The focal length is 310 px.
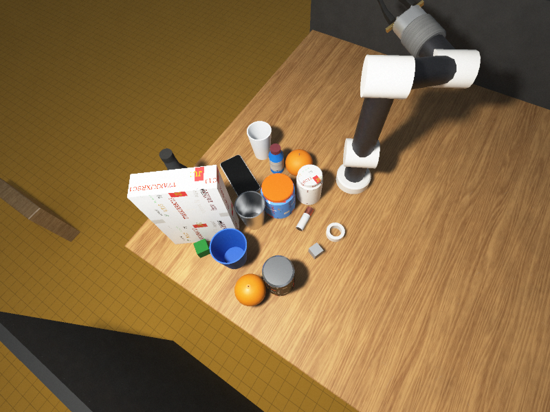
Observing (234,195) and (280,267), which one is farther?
(234,195)

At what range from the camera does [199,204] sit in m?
0.67

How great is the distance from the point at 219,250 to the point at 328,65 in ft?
2.59

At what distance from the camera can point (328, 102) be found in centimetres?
105.9

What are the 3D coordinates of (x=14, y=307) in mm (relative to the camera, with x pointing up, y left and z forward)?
(-546, 1404, 1676)

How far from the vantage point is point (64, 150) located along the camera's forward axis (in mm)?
2142

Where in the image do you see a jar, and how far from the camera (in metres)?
[278,195], 0.787 metres

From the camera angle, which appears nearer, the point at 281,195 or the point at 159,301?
the point at 281,195

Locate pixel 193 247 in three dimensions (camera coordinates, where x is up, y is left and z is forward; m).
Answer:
(-0.114, 0.223, 0.855)

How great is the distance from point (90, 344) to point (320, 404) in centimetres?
104.8

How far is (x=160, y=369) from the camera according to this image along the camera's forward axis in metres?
0.99

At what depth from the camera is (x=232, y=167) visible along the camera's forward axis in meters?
0.95

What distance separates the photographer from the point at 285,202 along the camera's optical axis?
79.7 cm

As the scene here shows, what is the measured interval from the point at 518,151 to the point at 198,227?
95.2cm

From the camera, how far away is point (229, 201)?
0.76 meters

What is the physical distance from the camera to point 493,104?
3.325 ft

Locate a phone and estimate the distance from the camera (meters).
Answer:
(239,175), 0.941 meters

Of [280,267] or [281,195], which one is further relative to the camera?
[281,195]

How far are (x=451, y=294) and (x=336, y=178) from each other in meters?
0.41
